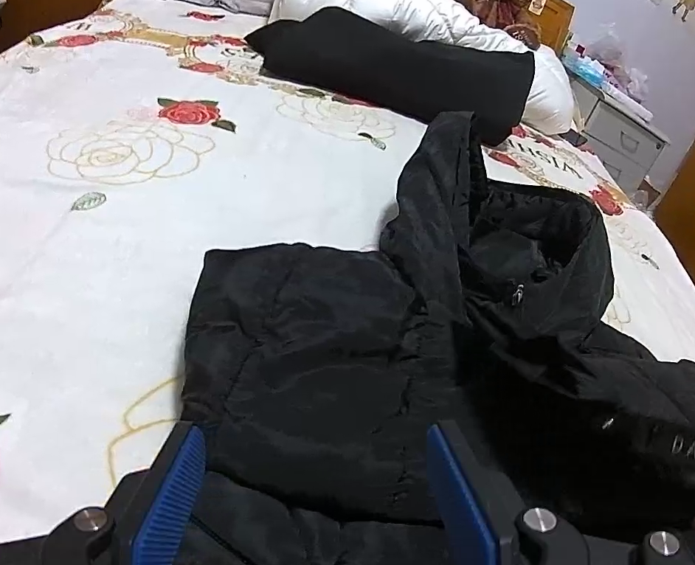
Input: Which is more close to camera, the surface at x=491, y=548 or the surface at x=328, y=181?
Output: The surface at x=491, y=548
Input: What distance is there between the surface at x=581, y=544 and the surface at x=328, y=181?
Output: 50.0 centimetres
Input: The surface at x=336, y=83 and the surface at x=335, y=521: which one is nearer to the camera?
Output: The surface at x=335, y=521
Input: what is distance of the surface at x=672, y=171 to the camera
Output: 193.9 centimetres
